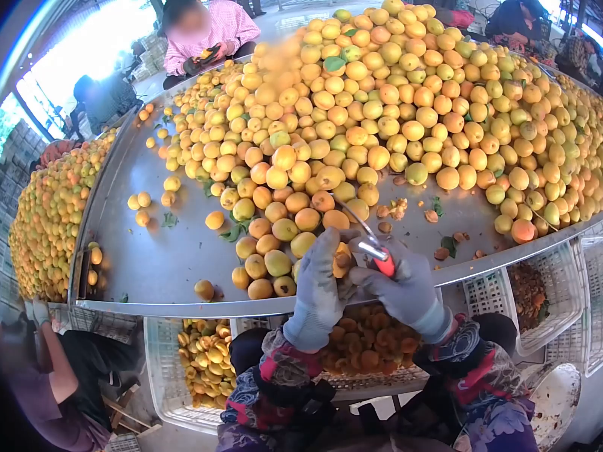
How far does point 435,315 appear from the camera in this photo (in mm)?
214

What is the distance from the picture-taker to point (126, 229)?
0.59 meters

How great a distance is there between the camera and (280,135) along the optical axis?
1.476ft

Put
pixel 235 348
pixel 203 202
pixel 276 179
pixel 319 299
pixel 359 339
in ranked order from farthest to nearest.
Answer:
1. pixel 359 339
2. pixel 203 202
3. pixel 276 179
4. pixel 235 348
5. pixel 319 299

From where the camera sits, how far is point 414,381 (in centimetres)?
39.1

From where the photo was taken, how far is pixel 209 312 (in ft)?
1.18

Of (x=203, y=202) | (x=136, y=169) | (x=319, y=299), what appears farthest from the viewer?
(x=136, y=169)

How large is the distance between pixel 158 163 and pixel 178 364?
716 mm

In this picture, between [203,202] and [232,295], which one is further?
[203,202]

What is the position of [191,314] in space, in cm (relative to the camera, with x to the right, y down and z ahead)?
(-20.0, 15.5, 36.1)

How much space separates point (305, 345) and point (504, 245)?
1.398 feet

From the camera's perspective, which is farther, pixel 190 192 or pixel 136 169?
pixel 136 169

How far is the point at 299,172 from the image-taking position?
16.74 inches

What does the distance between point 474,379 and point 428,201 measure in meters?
0.34

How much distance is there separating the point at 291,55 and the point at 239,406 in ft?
2.25

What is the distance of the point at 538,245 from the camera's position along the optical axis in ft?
0.86

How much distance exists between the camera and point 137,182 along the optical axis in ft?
2.24

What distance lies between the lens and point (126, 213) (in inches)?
24.78

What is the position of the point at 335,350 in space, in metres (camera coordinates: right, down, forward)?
(0.091, 0.366, 0.606)

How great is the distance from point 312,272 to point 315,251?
0.085ft

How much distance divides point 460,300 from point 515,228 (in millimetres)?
459

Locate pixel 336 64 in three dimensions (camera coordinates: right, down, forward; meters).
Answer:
(0.066, -0.361, 0.421)

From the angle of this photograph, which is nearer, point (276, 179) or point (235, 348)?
point (235, 348)
